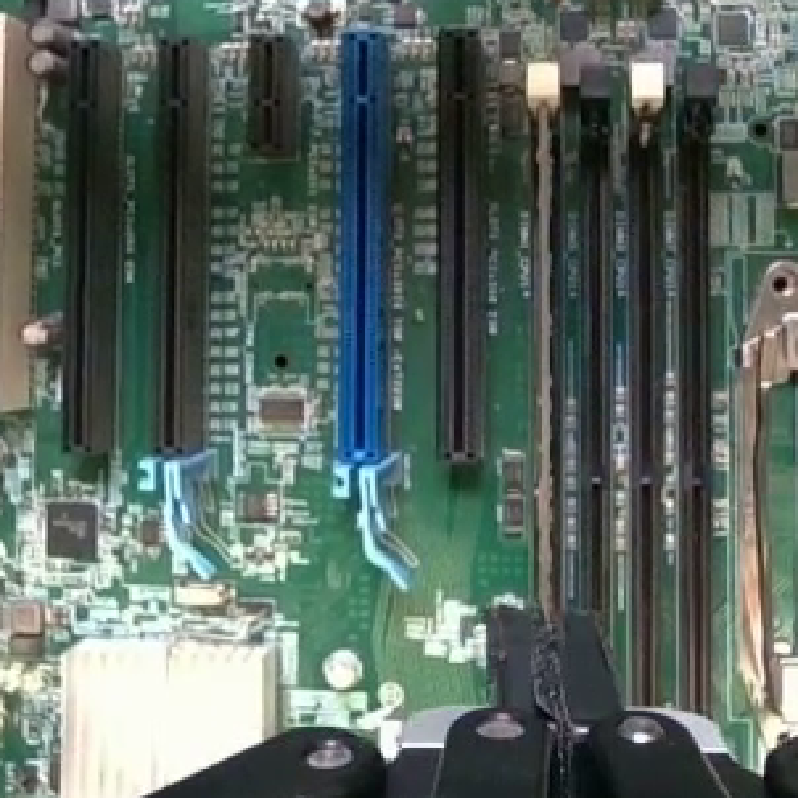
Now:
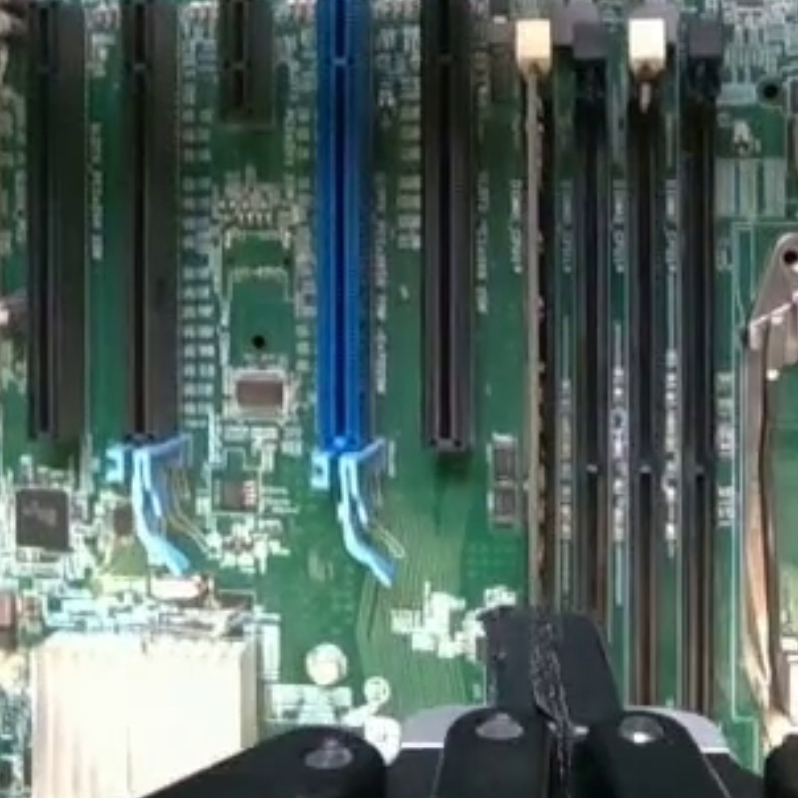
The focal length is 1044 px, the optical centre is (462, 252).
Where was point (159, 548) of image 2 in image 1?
[187, 555]
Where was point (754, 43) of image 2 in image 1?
[745, 85]
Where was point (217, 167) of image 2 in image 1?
[245, 197]
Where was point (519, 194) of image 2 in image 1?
[527, 223]
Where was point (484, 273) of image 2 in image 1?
[495, 297]
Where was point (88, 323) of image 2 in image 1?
[120, 343]
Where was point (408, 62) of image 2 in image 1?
[425, 100]
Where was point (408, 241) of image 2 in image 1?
[424, 267]
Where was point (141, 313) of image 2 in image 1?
[172, 333]
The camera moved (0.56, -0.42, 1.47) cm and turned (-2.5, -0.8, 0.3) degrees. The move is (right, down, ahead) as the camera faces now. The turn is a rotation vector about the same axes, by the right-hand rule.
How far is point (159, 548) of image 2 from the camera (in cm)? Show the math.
In image 1: (187, 555)
Lens distortion: small
Corrected for the turn = (187, 555) rotated by (2.5, 0.8, -0.3) degrees = (207, 507)
Disparity in x = 207 - 159 = 48 px
Pixels from centre = 207 - 462 = -255 px
Depth = (focal length · move right - pixels from centre · move ahead) / disparity = (1044 · 0.56 - (-255) · 1.47) / 48 = (584.64 - (-374.85)) / 48 = 959.49 / 48 = 20.0 cm
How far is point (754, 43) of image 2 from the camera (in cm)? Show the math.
In image 1: (745, 85)
Lens distortion: small
Corrected for the turn = (745, 85) rotated by (2.5, 0.8, -0.3) degrees = (762, 36)
Disparity in x = 762 - 754 = 8 px, too small to triangulate
Depth ≈ 20.3 cm
